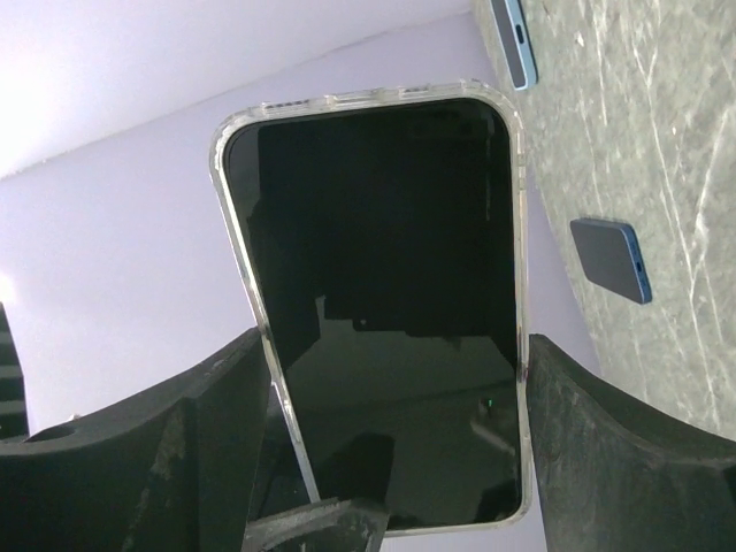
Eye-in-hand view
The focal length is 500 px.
Work out how far the spot at pixel (637,186) is from the camera's viewpoint. Say it as you would aloud.
=> Thirty-five centimetres.
Work out how far the spot at pixel (374,424) is from the camera's viewpoint. Say it as you would aloud.
=> Fifteen centimetres.
Work out how far the spot at pixel (438,99) is from the camera's viewpoint. Say it as you would aloud.
=> Eleven centimetres.
Work out how far the spot at pixel (53,221) is from the camera's viewpoint. Say it as you would aloud.
=> Eighty-six centimetres.
Work out how far the spot at pixel (627,361) is from the camera's viewpoint. Say it as you would aloud.
=> Fifty-two centimetres.
Work out how far the spot at pixel (708,515) is from the camera's viewpoint. Say it as you would aloud.
=> Five centimetres.
From where this photo was taken, how far away is the spot at pixel (331,434)? Say it as you would aloud.
=> Fifteen centimetres.
